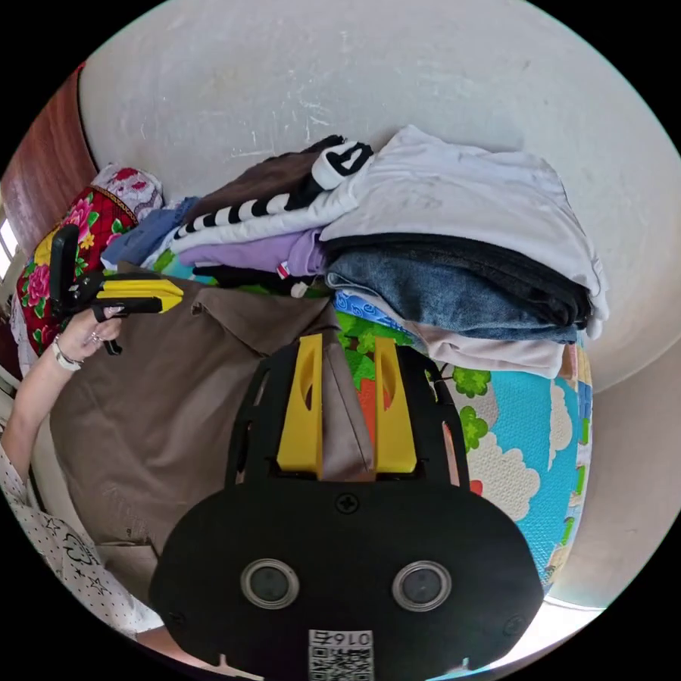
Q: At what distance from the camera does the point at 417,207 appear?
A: 0.196 m.
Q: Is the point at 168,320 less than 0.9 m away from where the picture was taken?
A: Yes.
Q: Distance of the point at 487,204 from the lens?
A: 0.172 m.
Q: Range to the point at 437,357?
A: 0.262 m.
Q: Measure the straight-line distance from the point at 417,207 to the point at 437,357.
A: 0.185 m.
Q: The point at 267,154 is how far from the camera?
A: 0.481 m.
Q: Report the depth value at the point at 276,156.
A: 0.477 m.
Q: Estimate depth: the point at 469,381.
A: 0.284 m.
